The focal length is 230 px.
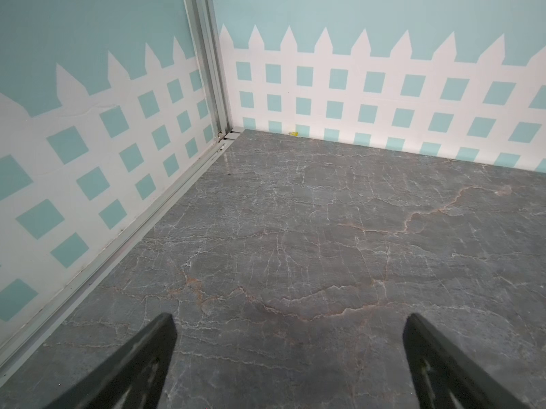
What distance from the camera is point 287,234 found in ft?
0.874

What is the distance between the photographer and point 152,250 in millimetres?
261

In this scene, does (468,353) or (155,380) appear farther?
(468,353)

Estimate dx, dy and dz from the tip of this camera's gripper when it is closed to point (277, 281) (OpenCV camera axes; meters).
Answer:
(0.000, 0.022, 0.130)

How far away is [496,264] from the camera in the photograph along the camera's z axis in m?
0.224

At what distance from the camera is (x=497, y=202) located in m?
0.284

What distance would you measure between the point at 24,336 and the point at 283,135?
0.407 metres

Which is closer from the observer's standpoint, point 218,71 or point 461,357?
point 461,357

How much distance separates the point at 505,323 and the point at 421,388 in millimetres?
182

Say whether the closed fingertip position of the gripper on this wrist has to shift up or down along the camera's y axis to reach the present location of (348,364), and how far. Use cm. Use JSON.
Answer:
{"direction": "down", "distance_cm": 6.6}

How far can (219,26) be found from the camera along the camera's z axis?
1.317 feet

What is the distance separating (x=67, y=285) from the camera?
0.289 m

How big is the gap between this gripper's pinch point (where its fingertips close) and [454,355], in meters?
0.058

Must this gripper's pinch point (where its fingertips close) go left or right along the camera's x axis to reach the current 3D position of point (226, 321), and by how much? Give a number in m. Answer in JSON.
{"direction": "left", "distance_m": 0.045}

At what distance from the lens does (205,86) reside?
1.454 ft

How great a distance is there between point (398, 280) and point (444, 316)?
1.69 inches

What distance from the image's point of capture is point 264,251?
0.252 meters

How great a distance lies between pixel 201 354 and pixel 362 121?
0.407 m

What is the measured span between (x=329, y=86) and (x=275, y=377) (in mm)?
399

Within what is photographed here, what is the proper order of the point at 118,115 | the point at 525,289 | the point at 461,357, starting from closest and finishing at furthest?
1. the point at 461,357
2. the point at 525,289
3. the point at 118,115

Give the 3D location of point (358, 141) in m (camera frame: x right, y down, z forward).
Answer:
(0.168, -0.116, 0.436)

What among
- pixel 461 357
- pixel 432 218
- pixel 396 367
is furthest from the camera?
pixel 432 218

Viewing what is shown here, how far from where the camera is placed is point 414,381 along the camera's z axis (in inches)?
3.34

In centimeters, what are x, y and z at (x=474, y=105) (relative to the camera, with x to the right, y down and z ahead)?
(31.9, -14.6, 33.9)

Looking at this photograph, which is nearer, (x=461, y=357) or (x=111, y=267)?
(x=461, y=357)

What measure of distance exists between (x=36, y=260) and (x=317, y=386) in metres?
0.301

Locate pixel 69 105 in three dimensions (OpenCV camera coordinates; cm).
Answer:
(-21.6, -9.8, 25.5)
